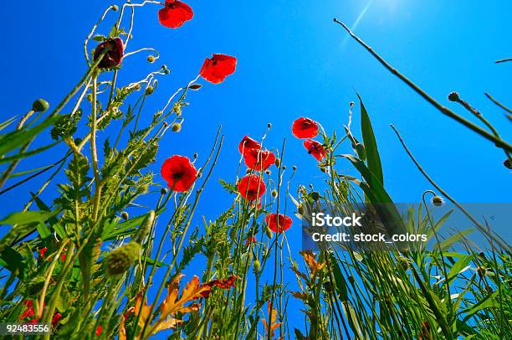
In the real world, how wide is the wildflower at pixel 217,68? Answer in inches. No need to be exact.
3 inches
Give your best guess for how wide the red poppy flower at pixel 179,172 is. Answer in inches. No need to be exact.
2 inches
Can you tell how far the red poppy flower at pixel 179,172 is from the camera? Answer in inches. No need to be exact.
28 inches
